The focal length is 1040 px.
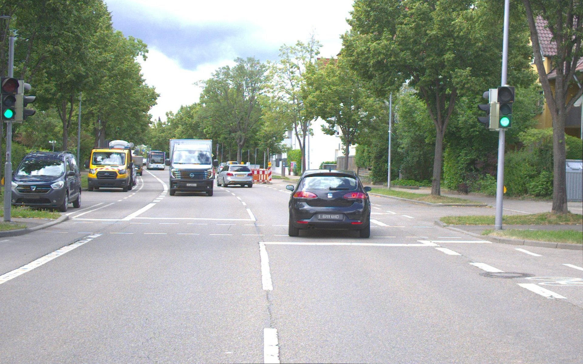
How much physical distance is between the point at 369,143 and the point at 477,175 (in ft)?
64.8

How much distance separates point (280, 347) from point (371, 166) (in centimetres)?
6904

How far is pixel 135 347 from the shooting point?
8812mm

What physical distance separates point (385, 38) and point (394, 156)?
32.5m

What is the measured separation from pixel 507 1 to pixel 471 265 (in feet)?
42.5

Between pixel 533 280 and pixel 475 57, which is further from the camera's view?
pixel 475 57

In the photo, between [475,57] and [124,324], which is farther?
[475,57]

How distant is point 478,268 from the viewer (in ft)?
52.6

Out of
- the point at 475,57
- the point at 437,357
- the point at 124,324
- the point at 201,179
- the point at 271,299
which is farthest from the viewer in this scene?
the point at 201,179

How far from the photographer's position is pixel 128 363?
8.04 meters

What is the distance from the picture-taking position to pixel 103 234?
21945mm

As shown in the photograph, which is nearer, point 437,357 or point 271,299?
point 437,357

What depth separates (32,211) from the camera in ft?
89.5

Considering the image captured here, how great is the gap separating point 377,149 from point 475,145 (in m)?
24.4

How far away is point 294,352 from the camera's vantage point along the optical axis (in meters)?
8.59

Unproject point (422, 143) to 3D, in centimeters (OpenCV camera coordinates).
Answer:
(772, -204, 6044)

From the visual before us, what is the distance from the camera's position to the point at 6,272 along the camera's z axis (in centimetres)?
1452

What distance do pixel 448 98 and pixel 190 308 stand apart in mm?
34387

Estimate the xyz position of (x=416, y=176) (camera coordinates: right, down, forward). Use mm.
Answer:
(8206, -145, 67167)

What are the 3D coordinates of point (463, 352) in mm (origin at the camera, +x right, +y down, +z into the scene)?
(1445, 1440, 8644)

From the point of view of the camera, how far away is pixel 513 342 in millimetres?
9322

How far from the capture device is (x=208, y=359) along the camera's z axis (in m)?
8.22

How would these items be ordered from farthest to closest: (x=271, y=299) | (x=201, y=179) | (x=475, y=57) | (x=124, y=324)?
(x=201, y=179)
(x=475, y=57)
(x=271, y=299)
(x=124, y=324)
